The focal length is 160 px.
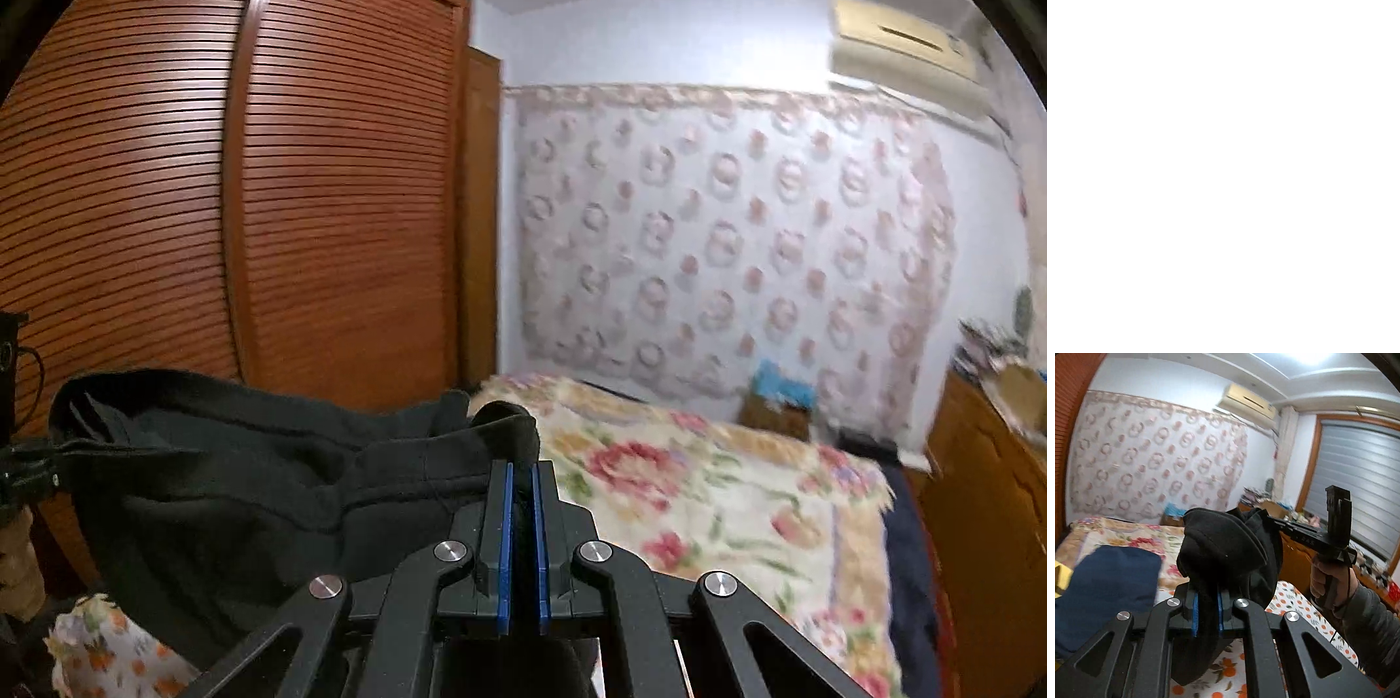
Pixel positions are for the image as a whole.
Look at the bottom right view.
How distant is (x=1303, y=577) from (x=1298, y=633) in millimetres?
1565

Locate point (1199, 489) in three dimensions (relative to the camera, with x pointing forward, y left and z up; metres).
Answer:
(2.132, 0.365, 0.472)

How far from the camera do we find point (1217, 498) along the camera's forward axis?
2281 millimetres

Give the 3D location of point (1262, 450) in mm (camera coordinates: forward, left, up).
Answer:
(2381, -575, 1183)

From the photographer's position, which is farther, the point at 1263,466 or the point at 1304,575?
the point at 1263,466

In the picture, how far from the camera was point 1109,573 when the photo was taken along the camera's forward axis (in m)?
0.222

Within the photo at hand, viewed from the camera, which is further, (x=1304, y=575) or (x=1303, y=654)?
(x=1304, y=575)

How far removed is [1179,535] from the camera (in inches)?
50.64

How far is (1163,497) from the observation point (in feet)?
6.436

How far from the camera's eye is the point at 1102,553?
26.2 centimetres

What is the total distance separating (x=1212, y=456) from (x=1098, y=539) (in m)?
1.728

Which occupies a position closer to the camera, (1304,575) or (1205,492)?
(1304,575)

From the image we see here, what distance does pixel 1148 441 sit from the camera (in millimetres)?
1643

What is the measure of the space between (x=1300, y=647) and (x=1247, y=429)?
102.12 inches

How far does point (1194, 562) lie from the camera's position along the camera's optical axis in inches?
3.98

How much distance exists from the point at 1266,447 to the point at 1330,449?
1.047 metres

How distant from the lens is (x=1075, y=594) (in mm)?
154

